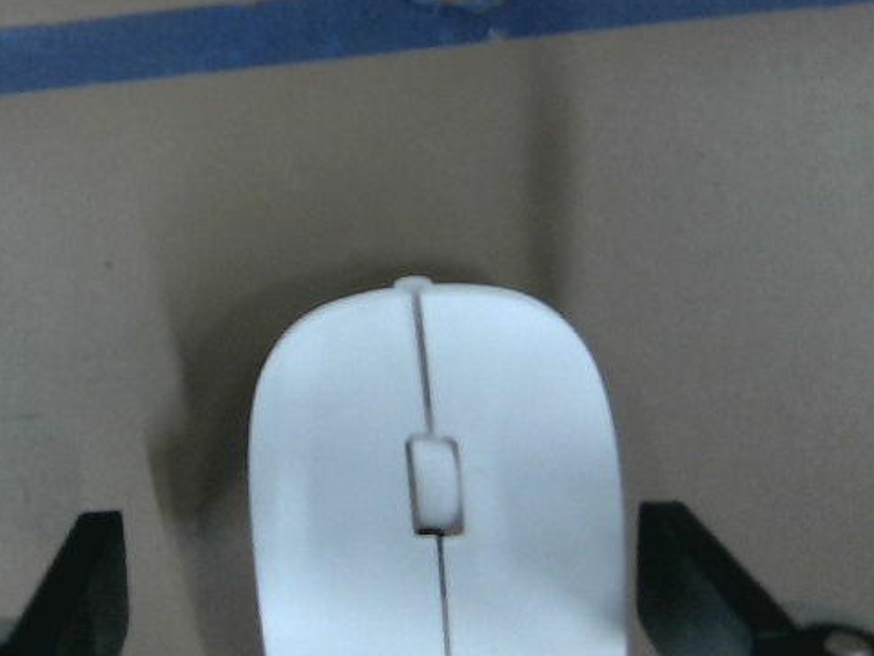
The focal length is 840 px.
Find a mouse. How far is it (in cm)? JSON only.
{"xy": [437, 502], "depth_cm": 12.7}
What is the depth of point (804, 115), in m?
0.132
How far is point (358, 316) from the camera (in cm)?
12.8
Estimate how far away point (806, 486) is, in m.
0.150
